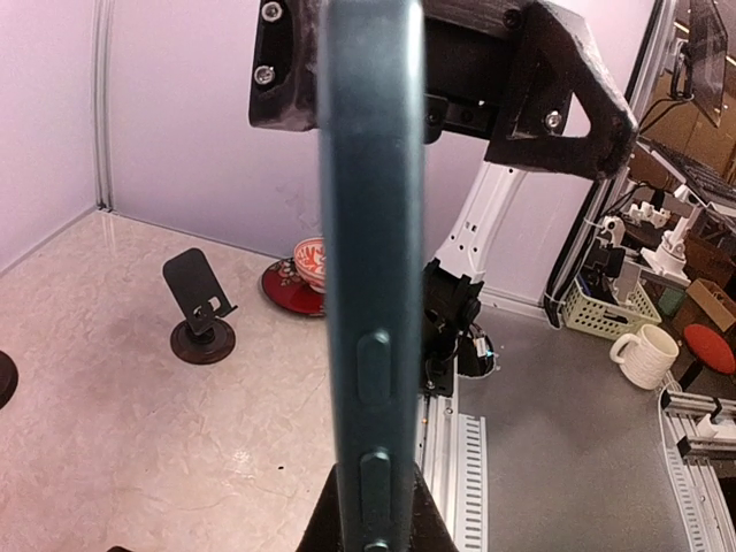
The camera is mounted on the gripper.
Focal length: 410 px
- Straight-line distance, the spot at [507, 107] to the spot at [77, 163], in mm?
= 890
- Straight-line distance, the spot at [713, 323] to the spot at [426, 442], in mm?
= 2793
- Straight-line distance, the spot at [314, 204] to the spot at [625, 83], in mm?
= 612
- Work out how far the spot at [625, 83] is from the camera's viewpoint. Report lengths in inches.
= 21.3
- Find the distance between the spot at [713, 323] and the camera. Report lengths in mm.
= 2071
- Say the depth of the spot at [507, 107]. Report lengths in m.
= 0.140
